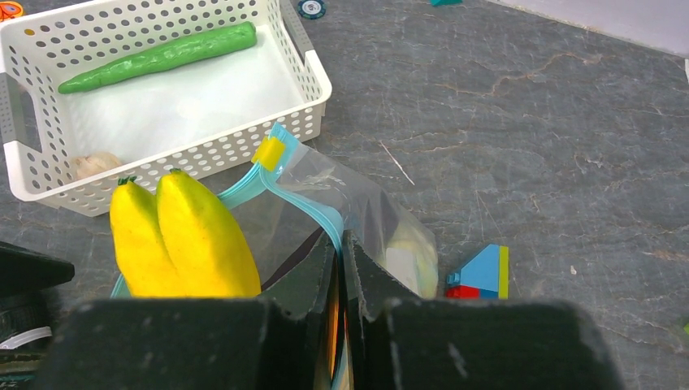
Hey, quick one: is the white basket seen at 63,41 or the blue block seen at 482,268 farther from the gripper's fingertips? the white basket
Horizontal direction for moving the white basket seen at 63,41 to the green cucumber? (left/right) right
To put the blue block seen at 482,268 at the green cucumber, which way in the frame must it move? Answer with up or down. up
